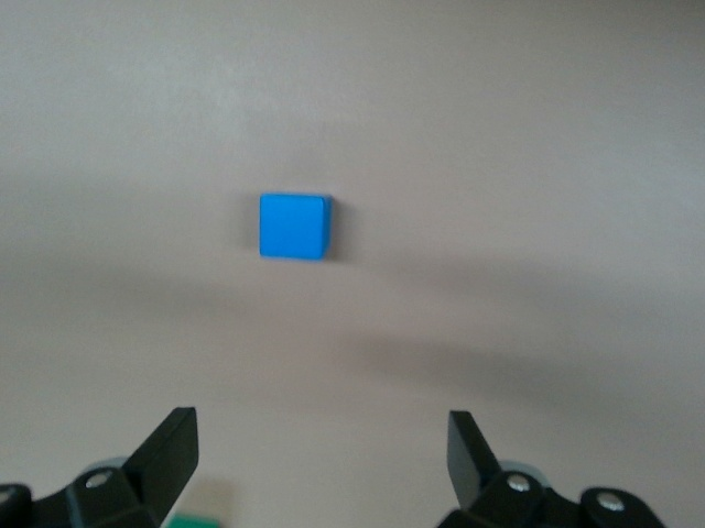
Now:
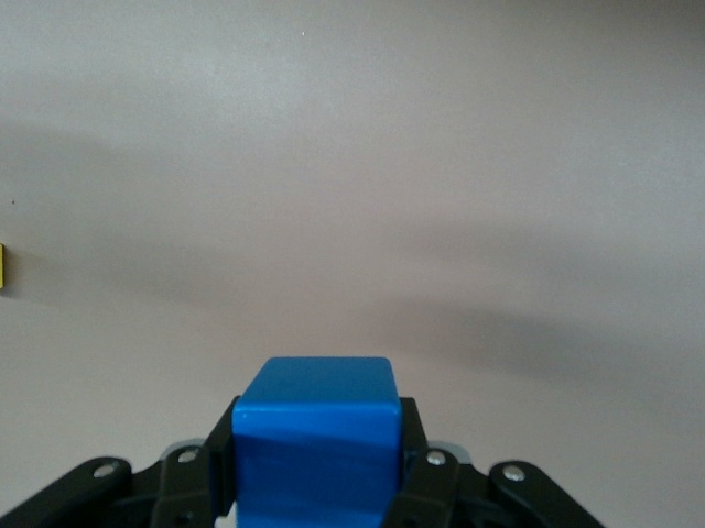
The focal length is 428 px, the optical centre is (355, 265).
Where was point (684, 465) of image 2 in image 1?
[611, 444]
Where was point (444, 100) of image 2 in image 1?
[337, 56]
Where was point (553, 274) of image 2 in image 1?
[462, 239]
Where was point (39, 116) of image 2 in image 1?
out of view
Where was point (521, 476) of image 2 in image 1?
on the gripper
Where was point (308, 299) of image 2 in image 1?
[208, 273]
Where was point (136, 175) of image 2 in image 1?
[19, 141]
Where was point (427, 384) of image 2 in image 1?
[339, 364]
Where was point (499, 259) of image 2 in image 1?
[405, 223]
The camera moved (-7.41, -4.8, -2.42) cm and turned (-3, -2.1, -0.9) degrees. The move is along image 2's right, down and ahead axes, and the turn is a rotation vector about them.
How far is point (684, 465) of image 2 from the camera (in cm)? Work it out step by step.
Same point in image 1: (611, 444)
Lens distortion: small
Corrected for the turn = (611, 444) rotated by (3, 2.1, 0.9) degrees = (624, 426)
Disparity in x = 624 - 684 = -60 px
Pixels from centre = 624 - 355 = 269 px
Depth = (focal length * move right - pixels from centre * move ahead) / disparity = (428 * (-7.41) - 269 * (-2.42)) / (-60) = (-3171.48 - (-650.98)) / (-60) = -2520.5 / (-60) = 42.0 cm
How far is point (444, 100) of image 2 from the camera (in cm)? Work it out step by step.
Same point in image 1: (337, 56)
Lens distortion: small
Corrected for the turn = (337, 56) rotated by (3, 2.1, 0.9) degrees = (356, 28)
Disparity in x = 356 - 444 = -88 px
Pixels from centre = 356 - 355 = 1 px
Depth = (focal length * move right - pixels from centre * move ahead) / disparity = (428 * (-7.41) - 1 * (-2.42)) / (-88) = (-3171.48 - (-2.42)) / (-88) = -3169.06 / (-88) = 36.0 cm
